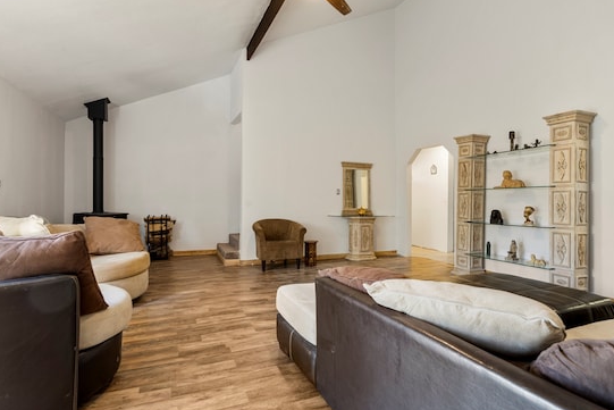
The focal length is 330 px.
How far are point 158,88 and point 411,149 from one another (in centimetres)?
483

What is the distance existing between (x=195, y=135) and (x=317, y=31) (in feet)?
10.2

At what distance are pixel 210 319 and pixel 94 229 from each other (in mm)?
1904

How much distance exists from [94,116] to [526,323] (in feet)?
21.7

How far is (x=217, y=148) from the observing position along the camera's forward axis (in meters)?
6.73

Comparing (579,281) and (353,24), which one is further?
(353,24)

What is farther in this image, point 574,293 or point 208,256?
point 208,256

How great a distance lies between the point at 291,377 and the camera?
212cm

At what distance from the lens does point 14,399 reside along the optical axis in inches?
58.4

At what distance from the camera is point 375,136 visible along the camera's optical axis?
655 centimetres

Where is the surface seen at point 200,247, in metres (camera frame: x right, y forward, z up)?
(-2.15, 6.71, -0.84)

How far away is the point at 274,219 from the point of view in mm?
5708

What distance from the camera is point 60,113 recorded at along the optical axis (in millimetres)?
5772

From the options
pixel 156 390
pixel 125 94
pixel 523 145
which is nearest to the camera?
pixel 156 390

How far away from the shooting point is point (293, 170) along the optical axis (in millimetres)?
5991

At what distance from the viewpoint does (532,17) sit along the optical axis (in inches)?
163

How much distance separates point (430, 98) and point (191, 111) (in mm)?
4596

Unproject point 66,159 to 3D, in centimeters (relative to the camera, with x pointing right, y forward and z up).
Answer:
(-453, 626, 86)

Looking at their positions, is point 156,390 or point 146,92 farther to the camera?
point 146,92

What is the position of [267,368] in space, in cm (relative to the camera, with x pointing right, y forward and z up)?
(-26, 223, -108)

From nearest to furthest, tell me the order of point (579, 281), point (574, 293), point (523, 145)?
point (574, 293) < point (579, 281) < point (523, 145)

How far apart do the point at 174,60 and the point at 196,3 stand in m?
1.55

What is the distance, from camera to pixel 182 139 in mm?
6542
